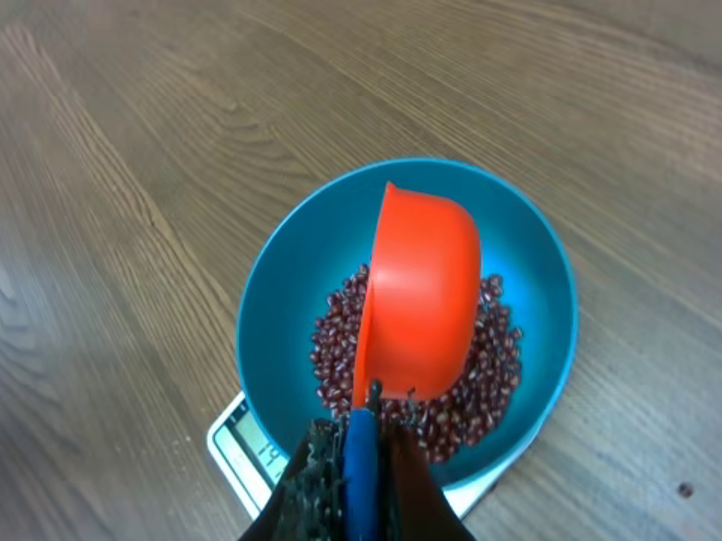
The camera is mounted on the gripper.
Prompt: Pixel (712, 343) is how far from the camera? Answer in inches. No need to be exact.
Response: 11

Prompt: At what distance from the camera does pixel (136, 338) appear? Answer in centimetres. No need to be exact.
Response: 41

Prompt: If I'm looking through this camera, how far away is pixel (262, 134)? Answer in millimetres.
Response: 454

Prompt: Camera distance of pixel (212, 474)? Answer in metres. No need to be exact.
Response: 0.34

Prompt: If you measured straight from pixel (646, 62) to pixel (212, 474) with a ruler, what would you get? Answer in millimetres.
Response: 434

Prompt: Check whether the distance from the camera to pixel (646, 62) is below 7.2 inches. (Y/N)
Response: N

